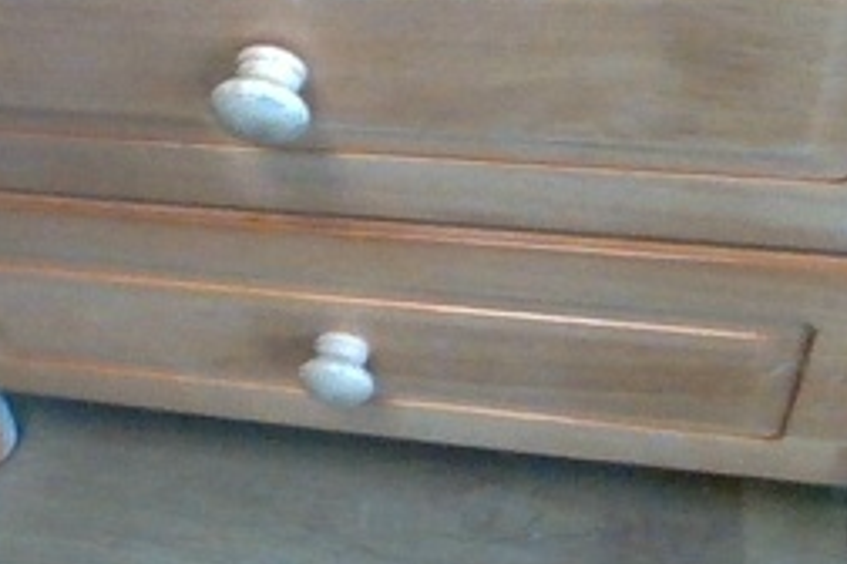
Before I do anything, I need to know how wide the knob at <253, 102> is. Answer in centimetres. 2.2
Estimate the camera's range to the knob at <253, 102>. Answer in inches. 13.0
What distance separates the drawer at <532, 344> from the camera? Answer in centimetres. 43.3
